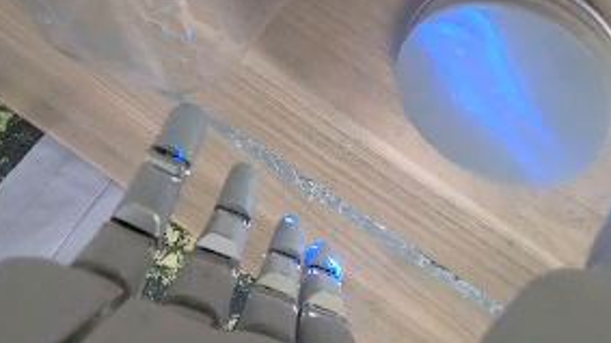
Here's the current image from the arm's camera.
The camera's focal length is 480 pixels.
Depth estimate for pixel 555,93, please.
18 cm.
Distance of pixel 374,331 from the lens?
47 cm.
Please estimate how far pixel 521,5 lies from pixel 59,104.
45 cm.
Report the point-to-point distance between pixel 536,162 and pixel 428,283.
17 cm.
Estimate the distance from the camera to pixel 536,162.
20 cm.
At what distance from the camera does pixel 521,5 appear?
16 cm.
distance pixel 1,216 and pixel 555,93
57 cm.
I want the depth gap: how far behind pixel 428,283 is pixel 1,216?
19 cm.
